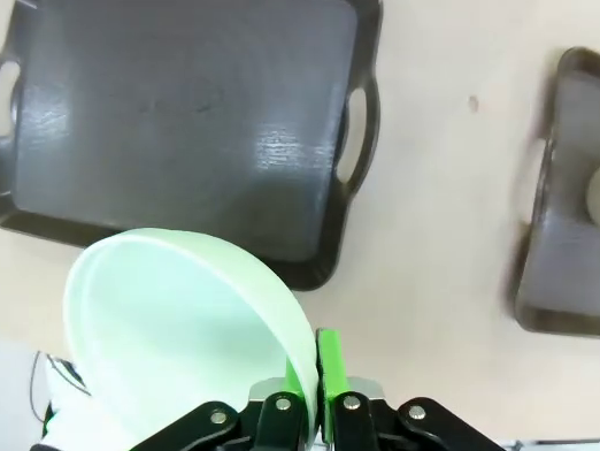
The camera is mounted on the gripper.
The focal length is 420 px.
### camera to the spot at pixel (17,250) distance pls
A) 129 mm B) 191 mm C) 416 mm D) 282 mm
C

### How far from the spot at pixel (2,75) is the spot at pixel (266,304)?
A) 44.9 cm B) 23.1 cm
A

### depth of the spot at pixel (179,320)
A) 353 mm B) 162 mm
B

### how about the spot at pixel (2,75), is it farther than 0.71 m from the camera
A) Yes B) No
B

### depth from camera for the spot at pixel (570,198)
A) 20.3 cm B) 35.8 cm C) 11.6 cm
B

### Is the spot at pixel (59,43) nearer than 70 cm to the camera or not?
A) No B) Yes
B

